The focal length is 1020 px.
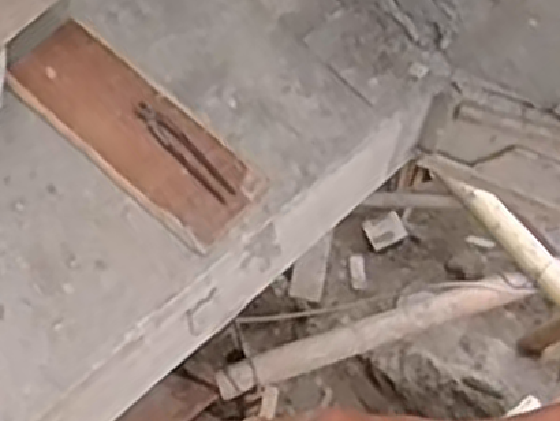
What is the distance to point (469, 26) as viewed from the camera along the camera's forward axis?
4.932ft

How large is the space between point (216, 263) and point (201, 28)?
0.39 m

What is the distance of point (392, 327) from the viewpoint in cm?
260.7

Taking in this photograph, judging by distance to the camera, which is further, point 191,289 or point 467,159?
point 467,159

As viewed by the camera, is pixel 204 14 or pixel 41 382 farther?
pixel 204 14

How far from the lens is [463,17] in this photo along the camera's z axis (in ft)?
4.89

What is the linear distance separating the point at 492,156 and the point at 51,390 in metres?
0.84

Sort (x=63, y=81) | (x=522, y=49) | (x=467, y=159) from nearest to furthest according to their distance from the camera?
1. (x=522, y=49)
2. (x=63, y=81)
3. (x=467, y=159)

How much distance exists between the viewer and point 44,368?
1.56m

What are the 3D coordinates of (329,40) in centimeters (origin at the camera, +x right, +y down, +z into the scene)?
(8.1, -27.5, 166.4)

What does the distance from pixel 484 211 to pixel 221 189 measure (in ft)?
3.53

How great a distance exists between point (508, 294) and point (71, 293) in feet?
4.63

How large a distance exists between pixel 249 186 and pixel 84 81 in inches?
12.54

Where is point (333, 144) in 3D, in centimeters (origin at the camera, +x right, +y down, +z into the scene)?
(8.6, -10.6, 164.0)

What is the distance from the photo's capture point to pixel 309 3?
5.532 feet

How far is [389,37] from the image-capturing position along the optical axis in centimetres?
164.2

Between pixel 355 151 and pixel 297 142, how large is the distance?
98mm

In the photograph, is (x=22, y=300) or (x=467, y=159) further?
(x=467, y=159)

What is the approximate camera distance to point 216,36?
168.6 centimetres

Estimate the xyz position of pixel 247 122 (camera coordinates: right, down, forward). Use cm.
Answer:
(-5.2, -14.2, 165.0)

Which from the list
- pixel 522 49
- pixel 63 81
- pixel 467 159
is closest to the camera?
pixel 522 49

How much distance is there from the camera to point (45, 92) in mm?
1634

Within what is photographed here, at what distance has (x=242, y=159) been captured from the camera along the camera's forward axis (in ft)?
5.37
